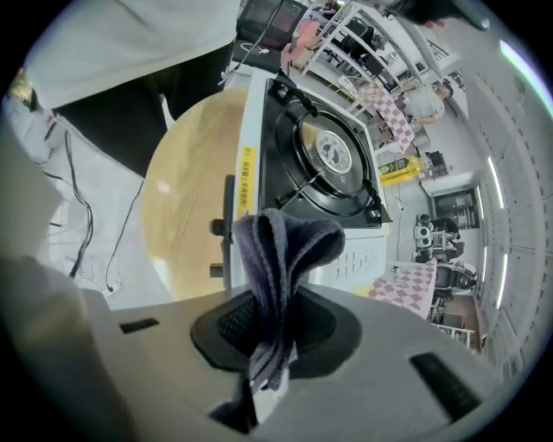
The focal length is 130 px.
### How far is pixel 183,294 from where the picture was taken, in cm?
~15.0 centimeters.

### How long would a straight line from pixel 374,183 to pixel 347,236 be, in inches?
~4.9 inches.

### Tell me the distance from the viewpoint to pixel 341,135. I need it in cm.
~18.3 centimeters.

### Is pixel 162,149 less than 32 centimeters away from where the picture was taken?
Yes.

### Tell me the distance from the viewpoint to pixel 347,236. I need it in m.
~0.156 meters.

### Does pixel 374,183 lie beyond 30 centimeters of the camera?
No.

